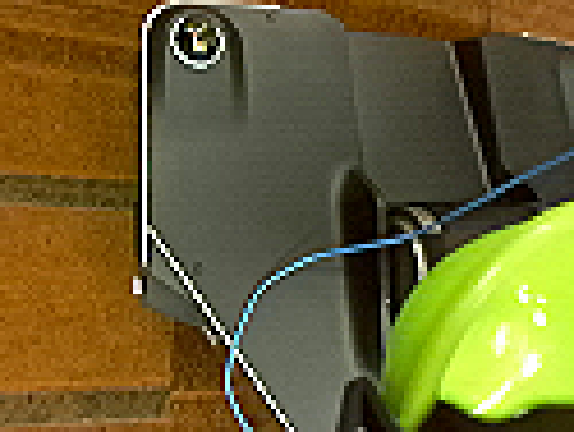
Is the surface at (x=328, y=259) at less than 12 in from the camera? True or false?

false

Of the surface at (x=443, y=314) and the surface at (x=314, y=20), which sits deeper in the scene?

the surface at (x=314, y=20)

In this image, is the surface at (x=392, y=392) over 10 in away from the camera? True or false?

false

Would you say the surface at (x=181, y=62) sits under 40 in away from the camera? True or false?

true

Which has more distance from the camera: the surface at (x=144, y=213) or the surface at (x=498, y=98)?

the surface at (x=498, y=98)

